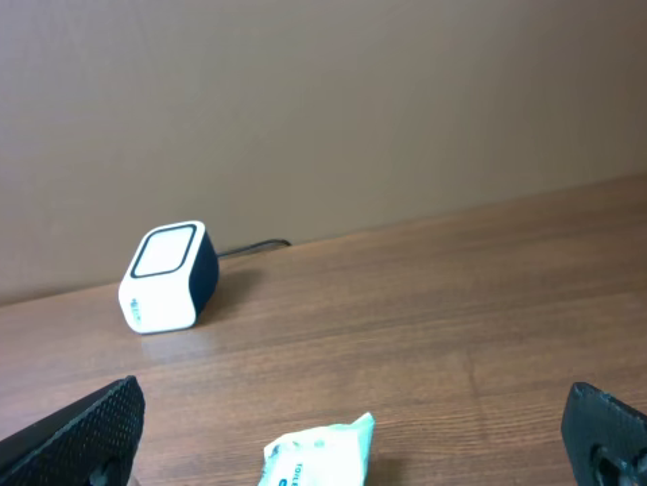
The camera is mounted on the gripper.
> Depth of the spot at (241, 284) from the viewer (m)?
0.579 metres
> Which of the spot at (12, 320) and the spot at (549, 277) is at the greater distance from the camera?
the spot at (12, 320)
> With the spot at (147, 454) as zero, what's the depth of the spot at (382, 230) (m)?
0.265 metres
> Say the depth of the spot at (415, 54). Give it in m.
0.522 metres
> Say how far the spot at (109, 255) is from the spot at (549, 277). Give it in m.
0.607 metres
